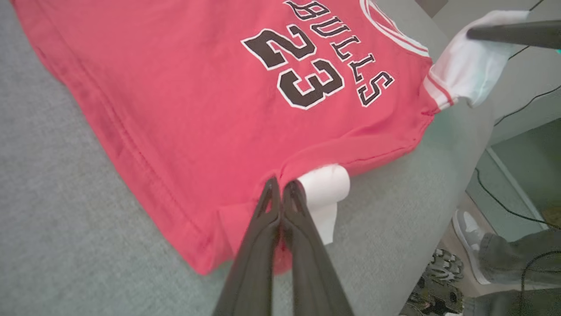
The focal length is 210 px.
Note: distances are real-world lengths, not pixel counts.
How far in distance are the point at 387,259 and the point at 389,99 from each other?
0.20m

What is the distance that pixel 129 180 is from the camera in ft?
0.46

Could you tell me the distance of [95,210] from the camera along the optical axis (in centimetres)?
13.3

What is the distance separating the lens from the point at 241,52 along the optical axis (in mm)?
222

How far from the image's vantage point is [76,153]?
13.9cm

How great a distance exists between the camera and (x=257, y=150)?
0.19 m

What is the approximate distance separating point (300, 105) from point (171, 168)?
0.14 metres

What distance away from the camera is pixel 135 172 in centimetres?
14.8

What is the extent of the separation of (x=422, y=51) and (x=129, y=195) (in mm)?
433

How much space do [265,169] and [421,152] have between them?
0.25 meters

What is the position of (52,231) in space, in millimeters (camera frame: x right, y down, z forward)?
(-138, 38, 122)

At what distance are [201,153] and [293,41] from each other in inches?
7.23

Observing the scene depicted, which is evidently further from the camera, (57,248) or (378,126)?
(378,126)

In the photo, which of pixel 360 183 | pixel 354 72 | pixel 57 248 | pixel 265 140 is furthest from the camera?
pixel 354 72

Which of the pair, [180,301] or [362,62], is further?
[362,62]

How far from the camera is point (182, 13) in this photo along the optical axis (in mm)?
211

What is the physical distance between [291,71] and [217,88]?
0.09 meters

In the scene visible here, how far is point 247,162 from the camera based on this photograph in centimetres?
18.2

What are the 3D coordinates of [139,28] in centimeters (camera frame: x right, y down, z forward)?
(-13.1, -12.9, 19.1)

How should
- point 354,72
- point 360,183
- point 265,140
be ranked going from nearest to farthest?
point 265,140 → point 360,183 → point 354,72

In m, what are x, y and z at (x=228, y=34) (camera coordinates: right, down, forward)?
(-0.056, -0.141, 0.224)

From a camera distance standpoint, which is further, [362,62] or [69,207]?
[362,62]

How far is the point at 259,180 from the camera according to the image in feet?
0.58
